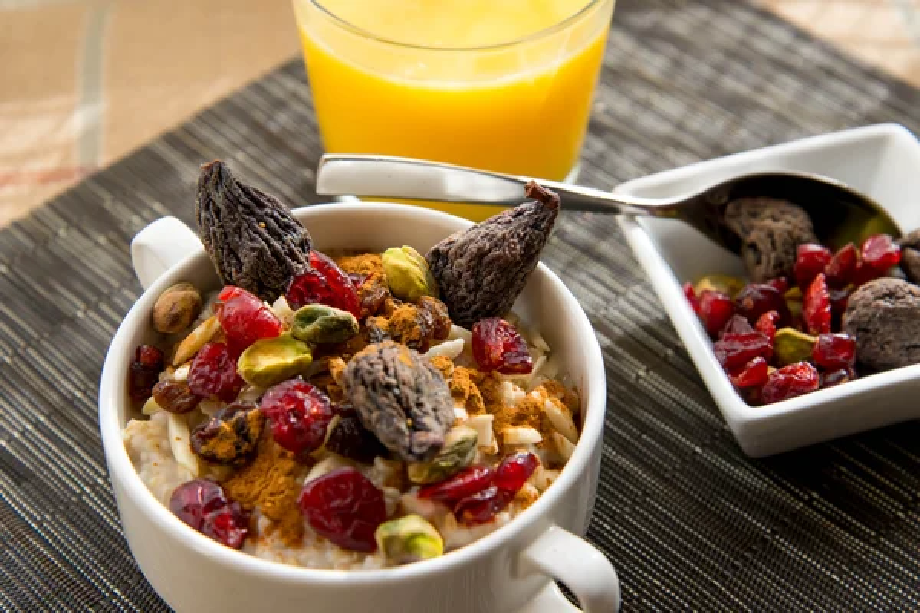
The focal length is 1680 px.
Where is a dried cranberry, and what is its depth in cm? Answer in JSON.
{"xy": [344, 508], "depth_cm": 34.1}
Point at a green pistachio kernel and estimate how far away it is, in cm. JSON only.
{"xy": [273, 360], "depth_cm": 35.9}
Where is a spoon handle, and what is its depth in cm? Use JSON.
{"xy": [457, 184], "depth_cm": 44.7}
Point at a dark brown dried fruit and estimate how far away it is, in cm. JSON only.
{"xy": [492, 258], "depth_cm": 38.0}
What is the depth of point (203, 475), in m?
0.355
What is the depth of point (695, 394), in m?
0.462
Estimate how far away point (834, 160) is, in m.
0.492
